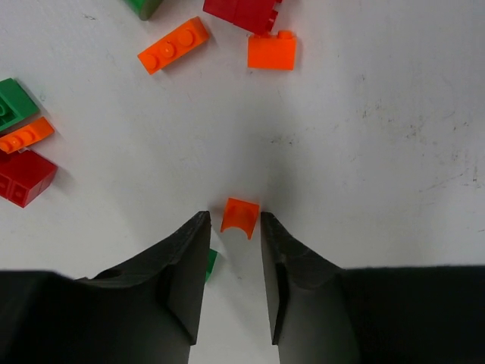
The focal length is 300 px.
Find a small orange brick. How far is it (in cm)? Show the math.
Position in the image: (270, 52)
Opposite edges: (248, 50), (295, 50)
Apparent span = 295 - 248 = 47 px
Physical span ≈ 1.6 cm
Distance = focal length · physical span / apparent span = 300 · 1.6 / 47 = 10.2 cm
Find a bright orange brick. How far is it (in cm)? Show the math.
Position in the image: (191, 34)
Opposite edges: (144, 65), (203, 26)
Apparent span = √((203 - 144)² + (65 - 26)²) = 71 px
Physical span ≈ 2.4 cm
Distance = focal length · physical span / apparent span = 300 · 2.4 / 71 = 10.1 cm
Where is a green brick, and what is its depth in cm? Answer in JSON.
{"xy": [17, 106], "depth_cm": 12.2}
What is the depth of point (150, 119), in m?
0.126
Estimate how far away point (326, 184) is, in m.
0.132
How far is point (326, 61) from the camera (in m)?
0.103
